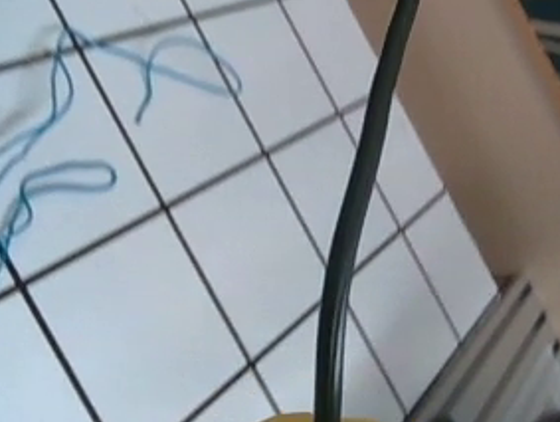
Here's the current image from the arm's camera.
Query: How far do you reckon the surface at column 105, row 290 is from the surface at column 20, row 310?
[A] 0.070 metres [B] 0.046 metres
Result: B
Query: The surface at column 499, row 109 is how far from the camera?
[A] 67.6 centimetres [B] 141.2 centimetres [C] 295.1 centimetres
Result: A
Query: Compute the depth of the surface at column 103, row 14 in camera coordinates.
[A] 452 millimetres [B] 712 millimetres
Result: A
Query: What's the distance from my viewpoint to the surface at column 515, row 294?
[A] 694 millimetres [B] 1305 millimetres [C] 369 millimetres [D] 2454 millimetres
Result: A
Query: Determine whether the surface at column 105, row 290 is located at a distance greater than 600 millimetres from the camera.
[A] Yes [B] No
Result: B
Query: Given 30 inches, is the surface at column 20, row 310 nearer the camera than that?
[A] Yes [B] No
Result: A
